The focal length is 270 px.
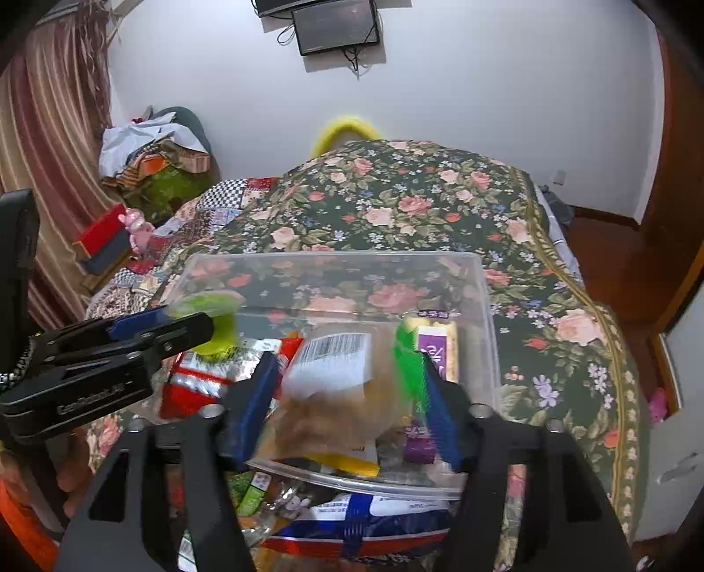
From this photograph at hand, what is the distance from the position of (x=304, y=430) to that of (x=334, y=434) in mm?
17

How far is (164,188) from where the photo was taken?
1206 millimetres

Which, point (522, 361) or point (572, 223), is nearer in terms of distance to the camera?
point (522, 361)

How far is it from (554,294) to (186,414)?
394 millimetres

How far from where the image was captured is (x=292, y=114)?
1247 mm

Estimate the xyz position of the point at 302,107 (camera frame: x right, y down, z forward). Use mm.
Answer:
(-221, -996, 1215)

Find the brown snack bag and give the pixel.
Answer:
(339, 396)

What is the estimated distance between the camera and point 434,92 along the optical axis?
3.414 feet

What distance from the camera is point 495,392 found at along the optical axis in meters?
0.118

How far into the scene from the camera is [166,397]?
173 millimetres

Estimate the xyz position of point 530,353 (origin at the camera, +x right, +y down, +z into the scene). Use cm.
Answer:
(16.0, 5.2, 18.9)

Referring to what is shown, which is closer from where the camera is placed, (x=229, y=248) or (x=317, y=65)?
(x=229, y=248)

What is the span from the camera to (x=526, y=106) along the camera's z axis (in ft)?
3.054

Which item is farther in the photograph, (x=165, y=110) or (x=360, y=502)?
(x=165, y=110)

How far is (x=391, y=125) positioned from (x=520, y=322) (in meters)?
1.347

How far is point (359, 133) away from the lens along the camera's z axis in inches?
50.10

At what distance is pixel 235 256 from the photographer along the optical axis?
22.7 centimetres

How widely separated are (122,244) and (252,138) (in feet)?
3.169
